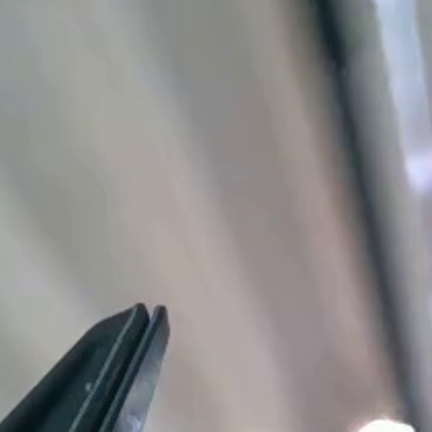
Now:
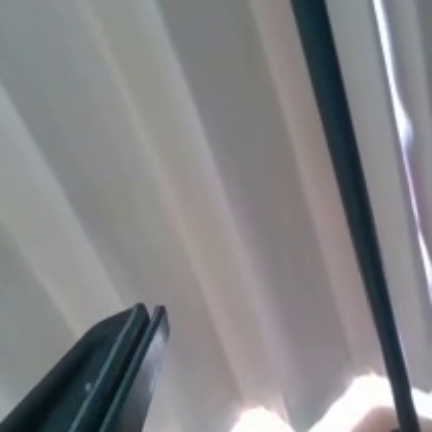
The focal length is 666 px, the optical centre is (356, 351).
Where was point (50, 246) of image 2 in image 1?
[30, 303]
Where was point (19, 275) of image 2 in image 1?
out of view
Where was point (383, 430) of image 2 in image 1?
out of view
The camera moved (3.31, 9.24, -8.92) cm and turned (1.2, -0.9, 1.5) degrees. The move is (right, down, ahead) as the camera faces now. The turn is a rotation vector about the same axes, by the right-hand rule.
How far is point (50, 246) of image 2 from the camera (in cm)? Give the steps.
Match in image 1: (30, 303)
Lens distortion: small
Corrected for the turn = (30, 303) rotated by (-1.2, 0.9, -1.5) degrees = (42, 326)
Shift in y = 326 - 246 = 80 px
Pixels from centre = 326 - 351 = -25 px
Depth = (focal length * move down - pixels from centre * move ahead) / shift = (666 * 9.24 - (-25) * (-8.92)) / 80 = (6153.84 - 223) / 80 = 5930.84 / 80 = 74.1 cm
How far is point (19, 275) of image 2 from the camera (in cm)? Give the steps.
Match in image 1: out of view, so can't triangulate
Depth ~ 76.5 cm
